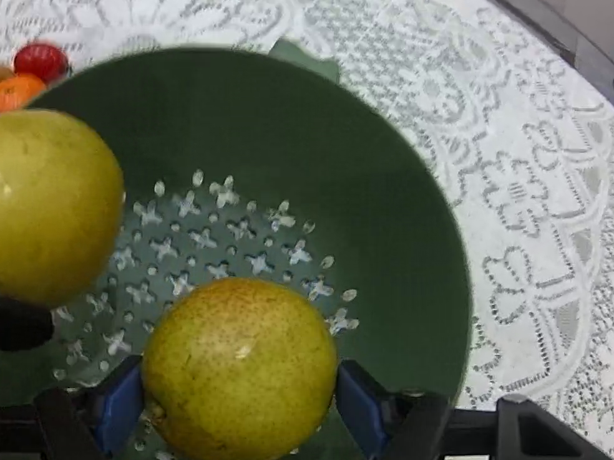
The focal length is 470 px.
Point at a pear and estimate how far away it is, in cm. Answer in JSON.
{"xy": [239, 370], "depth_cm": 11.5}
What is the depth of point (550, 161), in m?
0.306
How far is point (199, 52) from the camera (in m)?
0.184
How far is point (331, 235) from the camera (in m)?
0.232
